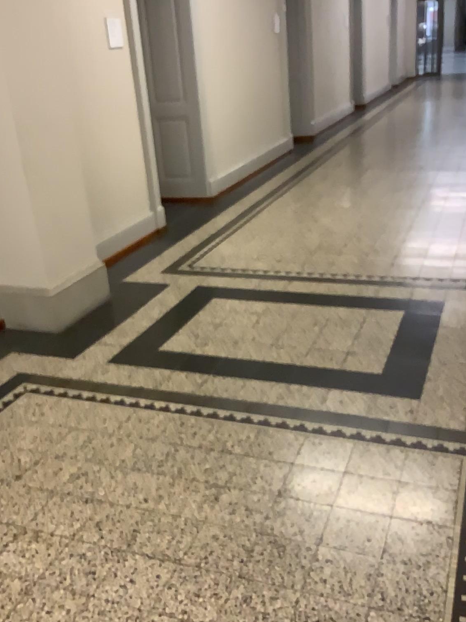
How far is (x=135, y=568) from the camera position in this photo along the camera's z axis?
2.12 meters

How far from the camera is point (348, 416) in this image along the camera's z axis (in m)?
2.88

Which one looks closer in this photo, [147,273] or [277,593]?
[277,593]

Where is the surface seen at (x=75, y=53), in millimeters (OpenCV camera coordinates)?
(-986, -1615, 4196)

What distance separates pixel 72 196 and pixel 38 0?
3.53 feet

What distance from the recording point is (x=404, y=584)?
1978 mm

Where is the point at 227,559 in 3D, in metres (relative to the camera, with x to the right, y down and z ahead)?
(-0.02, 0.79, 2.13)

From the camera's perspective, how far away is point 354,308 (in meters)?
4.01

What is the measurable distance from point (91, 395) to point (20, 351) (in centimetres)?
77

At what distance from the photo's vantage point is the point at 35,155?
377cm

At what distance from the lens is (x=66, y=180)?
3.98 m

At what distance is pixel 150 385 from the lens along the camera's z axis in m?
3.27

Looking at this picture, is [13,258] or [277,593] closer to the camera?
[277,593]

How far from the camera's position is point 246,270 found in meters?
4.75

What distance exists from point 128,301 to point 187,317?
52 cm

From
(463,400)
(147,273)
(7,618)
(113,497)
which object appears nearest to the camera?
(7,618)

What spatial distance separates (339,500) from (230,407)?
80 cm

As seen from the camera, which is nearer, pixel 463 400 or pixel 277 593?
pixel 277 593

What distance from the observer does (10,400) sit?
322cm

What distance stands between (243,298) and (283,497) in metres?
2.02

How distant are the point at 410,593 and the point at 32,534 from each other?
4.14 ft

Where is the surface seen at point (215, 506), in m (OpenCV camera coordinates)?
(-0.06, 0.70, 2.38)

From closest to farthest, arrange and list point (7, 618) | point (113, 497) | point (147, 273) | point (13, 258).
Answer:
point (7, 618) → point (113, 497) → point (13, 258) → point (147, 273)
